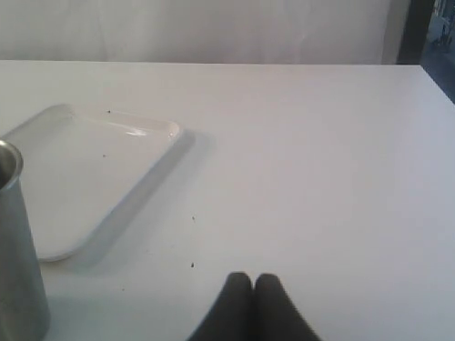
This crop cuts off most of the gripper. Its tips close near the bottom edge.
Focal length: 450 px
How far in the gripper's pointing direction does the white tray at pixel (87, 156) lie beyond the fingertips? Roughly 0.374 m.
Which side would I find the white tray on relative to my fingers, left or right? For the white tray, it's left.
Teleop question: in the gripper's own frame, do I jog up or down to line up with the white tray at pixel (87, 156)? It's down.
